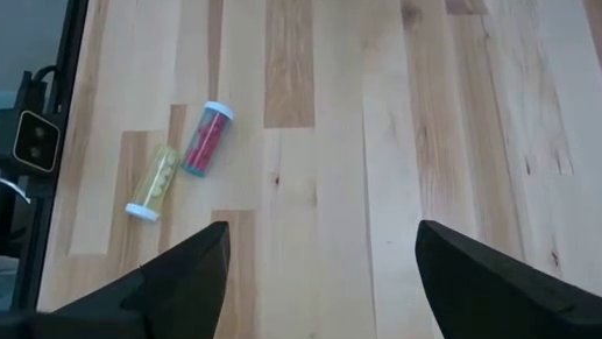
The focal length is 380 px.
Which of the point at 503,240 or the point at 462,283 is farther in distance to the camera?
the point at 503,240

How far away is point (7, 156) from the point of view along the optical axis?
0.922 ft

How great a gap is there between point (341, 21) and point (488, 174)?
0.196m

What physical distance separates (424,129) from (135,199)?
257 mm

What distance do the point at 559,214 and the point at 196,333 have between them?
332 mm

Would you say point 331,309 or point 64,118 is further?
point 64,118

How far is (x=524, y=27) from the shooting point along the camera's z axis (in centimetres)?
36.7

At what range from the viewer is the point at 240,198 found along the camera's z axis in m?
0.324

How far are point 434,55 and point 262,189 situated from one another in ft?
0.671

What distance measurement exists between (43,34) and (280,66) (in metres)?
1.346

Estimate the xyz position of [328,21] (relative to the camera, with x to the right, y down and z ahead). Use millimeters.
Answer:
(27, -145, 373)

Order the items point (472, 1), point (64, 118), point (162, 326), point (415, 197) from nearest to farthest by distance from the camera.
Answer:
point (162, 326) → point (415, 197) → point (64, 118) → point (472, 1)

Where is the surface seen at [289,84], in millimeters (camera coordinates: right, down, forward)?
(-11, -79, 354)

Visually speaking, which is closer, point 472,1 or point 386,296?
point 386,296

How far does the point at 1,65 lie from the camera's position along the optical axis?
4.153ft

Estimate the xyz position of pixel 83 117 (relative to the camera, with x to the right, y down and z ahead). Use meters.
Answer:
(-0.205, -0.049, 0.349)

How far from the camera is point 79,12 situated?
38.2 cm

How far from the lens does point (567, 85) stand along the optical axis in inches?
13.71

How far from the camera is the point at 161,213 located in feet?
1.053

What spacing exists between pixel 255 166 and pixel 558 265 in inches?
10.15

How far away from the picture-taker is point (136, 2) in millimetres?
384

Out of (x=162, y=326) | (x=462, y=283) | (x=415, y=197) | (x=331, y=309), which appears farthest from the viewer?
(x=415, y=197)

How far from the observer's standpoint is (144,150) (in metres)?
0.338
